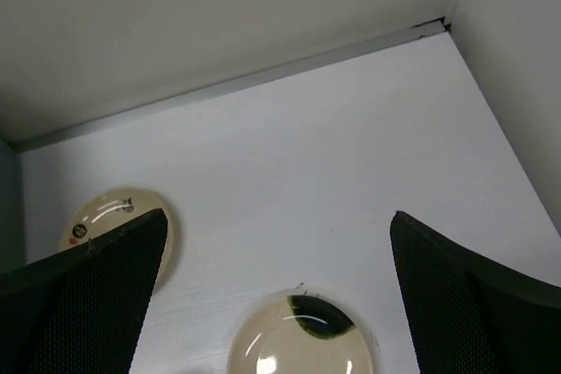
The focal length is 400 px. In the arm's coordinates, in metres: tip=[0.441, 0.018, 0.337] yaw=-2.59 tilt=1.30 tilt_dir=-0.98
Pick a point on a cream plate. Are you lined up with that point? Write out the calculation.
Cream plate: pixel (300, 357)
Spot straight below the gripper: (329, 305)
Error right in the image ≈ -0.034 m
Error up in the image ≈ -0.052 m
Image right, in the arm's axes = (cos(yaw), sin(yaw)) = (cos(-2.59), sin(-2.59)) = (-0.852, -0.524)
Image up, in the arm's axes = (-sin(yaw), cos(yaw)) = (0.524, -0.852)
Move = error right · image right + error up · image up = -0.034 · (-0.852, -0.524) + (-0.052) · (0.524, -0.852) = (0.002, 0.062) m
Goal = tip + move = (0.441, 0.018) + (0.002, 0.062) = (0.443, 0.080) m
Length of the move = √(0.002² + 0.062²) = 0.062 m
Lined up (within 0.02 m)? 0.062 ≥ 0.02, so no
